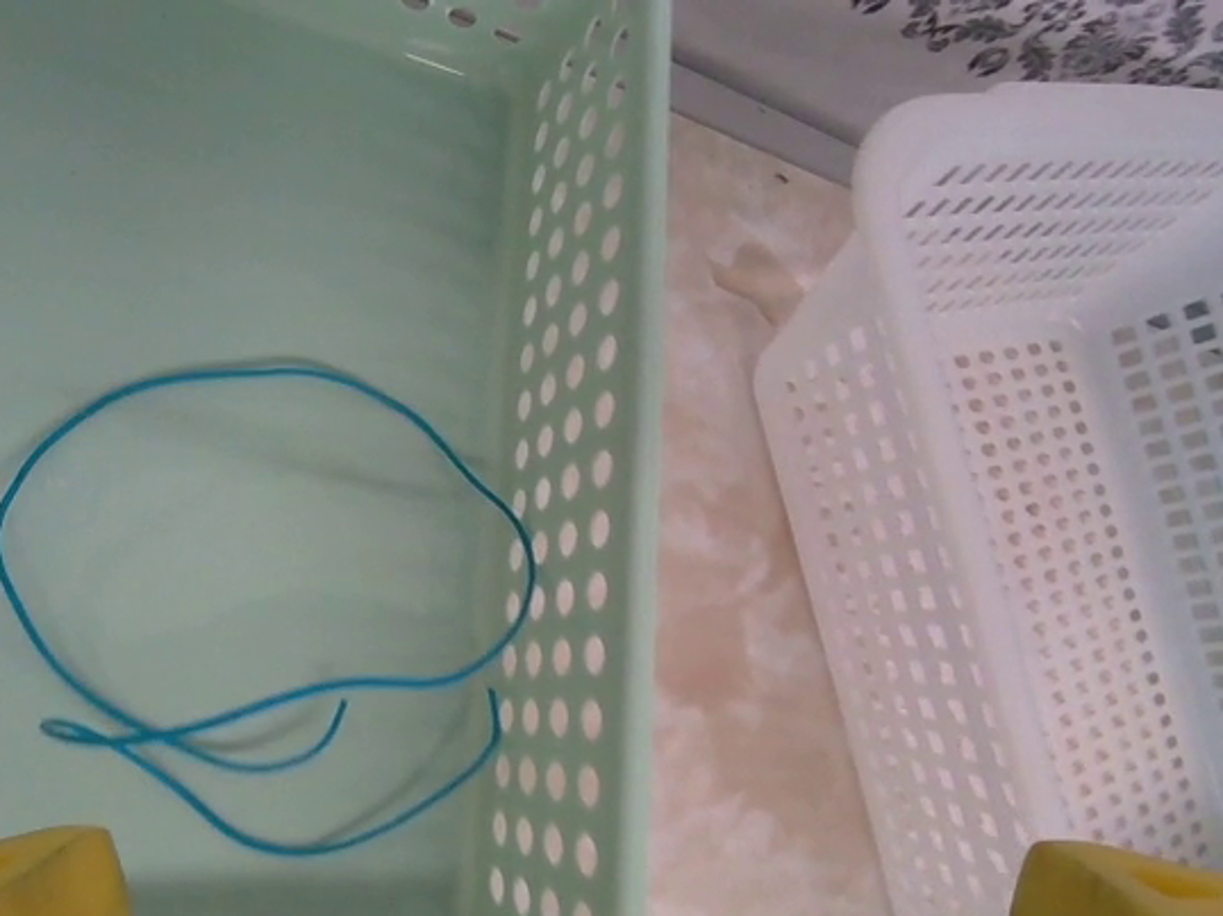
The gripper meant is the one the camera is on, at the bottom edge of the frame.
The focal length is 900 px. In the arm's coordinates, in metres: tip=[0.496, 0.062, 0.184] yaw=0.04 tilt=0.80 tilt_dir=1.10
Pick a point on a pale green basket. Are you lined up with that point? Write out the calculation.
Pale green basket: at (578, 567)
Where the gripper would land, going straight down: (293, 802)
Error right in the image: about 0.053 m
Error up in the image: about 0.058 m
Image right, in the arm's axes = (cos(yaw), sin(yaw)) = (cos(0.04), sin(0.04)) = (0.999, 0.040)
Image up, in the arm's axes = (-sin(yaw), cos(yaw)) = (-0.040, 0.999)
Move = error right * image right + error up * image up = 0.053 * (0.999, 0.040) + 0.058 * (-0.040, 0.999) = (0.051, 0.060) m
New position = tip + move = (0.496, 0.062) + (0.051, 0.060) = (0.547, 0.122) m
Distance to move = sqrt(0.051^2 + 0.060^2) = 0.079 m
Lined up (within 0.02 m)? 0.079 >= 0.02, so no
